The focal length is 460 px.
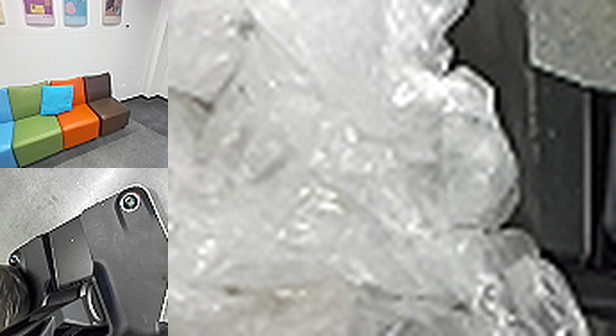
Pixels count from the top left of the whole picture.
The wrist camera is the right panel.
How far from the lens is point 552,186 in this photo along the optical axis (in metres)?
0.576

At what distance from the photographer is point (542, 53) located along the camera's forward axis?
0.880 metres

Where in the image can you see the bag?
(277, 165)

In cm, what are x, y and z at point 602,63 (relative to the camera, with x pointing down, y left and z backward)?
(-22.0, -44.2, -92.4)

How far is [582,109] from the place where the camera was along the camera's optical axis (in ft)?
2.040

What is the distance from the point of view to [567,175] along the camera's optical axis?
1.931 ft

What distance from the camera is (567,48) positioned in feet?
2.954

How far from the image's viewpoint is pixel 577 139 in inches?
23.91

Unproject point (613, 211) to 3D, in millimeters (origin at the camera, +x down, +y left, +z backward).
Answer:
(56, -288, -566)

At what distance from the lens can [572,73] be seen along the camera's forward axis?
901 millimetres

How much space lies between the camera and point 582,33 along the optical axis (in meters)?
0.910
